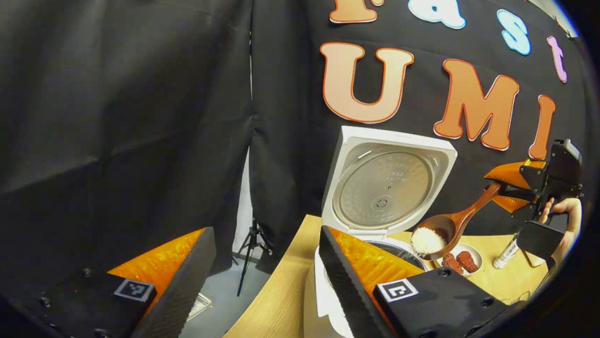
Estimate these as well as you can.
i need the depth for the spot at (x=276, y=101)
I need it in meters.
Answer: About 0.861 m.
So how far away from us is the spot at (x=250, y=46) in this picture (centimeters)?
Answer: About 78.3 cm.
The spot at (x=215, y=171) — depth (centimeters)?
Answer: About 75.7 cm.
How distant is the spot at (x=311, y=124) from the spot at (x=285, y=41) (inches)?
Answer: About 15.8 in.
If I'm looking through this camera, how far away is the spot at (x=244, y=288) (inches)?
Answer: About 43.5 in.
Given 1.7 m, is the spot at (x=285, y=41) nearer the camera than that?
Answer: Yes.
